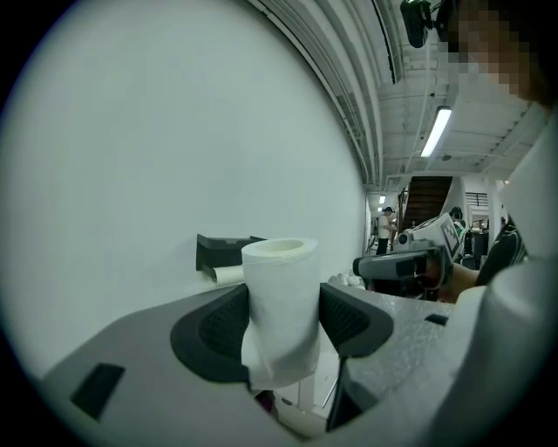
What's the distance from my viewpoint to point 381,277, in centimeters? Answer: In camera coordinates, point 381,277 has a depth of 13.4 centimeters.
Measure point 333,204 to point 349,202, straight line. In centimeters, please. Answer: Taking depth into account, point 333,204 and point 349,202 are 74.9 centimeters apart.
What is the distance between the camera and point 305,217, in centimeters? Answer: The distance between the lens and point 305,217 is 72.0 centimeters.
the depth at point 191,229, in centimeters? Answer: The camera sees point 191,229 at a depth of 28.7 centimeters.
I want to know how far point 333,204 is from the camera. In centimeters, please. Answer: Point 333,204 lies at roughly 111.9 centimeters from the camera.
